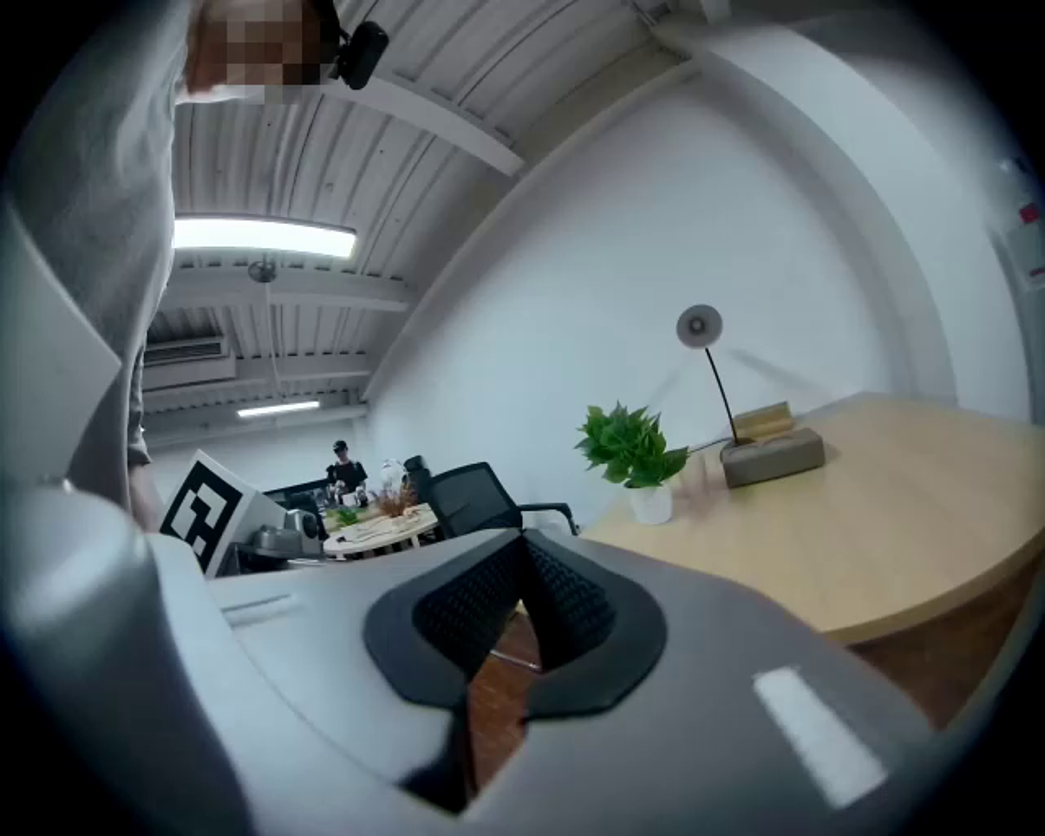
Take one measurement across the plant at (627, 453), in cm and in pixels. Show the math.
Physical size ~ 16.2 cm
Endpoints: (613, 482), (647, 415)
Apparent size = sqrt((647 - 613)**2 + (482 - 415)**2) = 75 px
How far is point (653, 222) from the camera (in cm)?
91.4
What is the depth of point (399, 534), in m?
1.001
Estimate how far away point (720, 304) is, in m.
0.819
